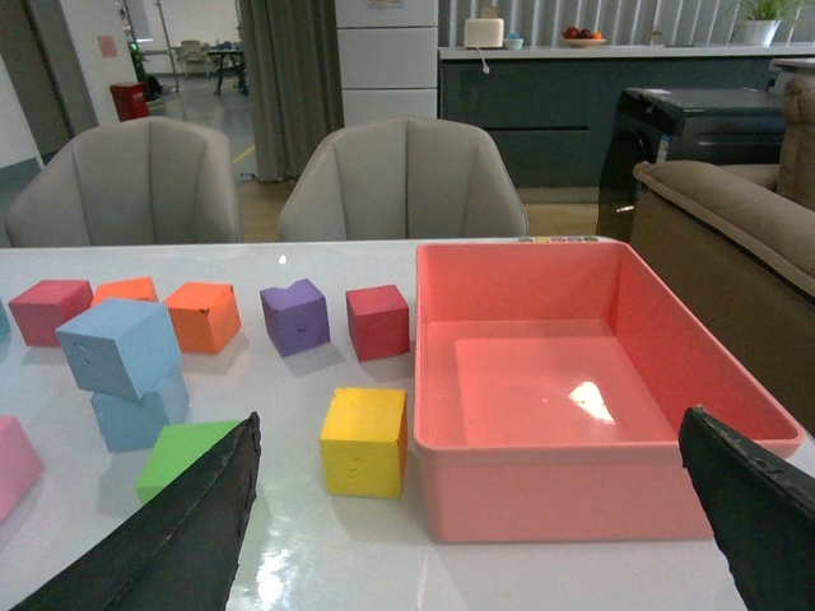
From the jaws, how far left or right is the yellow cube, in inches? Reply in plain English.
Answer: To be in line with the yellow cube, the fingertips should slide 1.6 inches left.
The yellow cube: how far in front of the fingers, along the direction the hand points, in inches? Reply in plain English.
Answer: The forward offset of the yellow cube from the gripper's fingertips along the gripper's pointing direction is 7.9 inches.
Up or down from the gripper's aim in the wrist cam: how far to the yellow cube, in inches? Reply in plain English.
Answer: From the hand camera's perspective, the yellow cube is offset from the gripper centerline by 7.8 inches down.
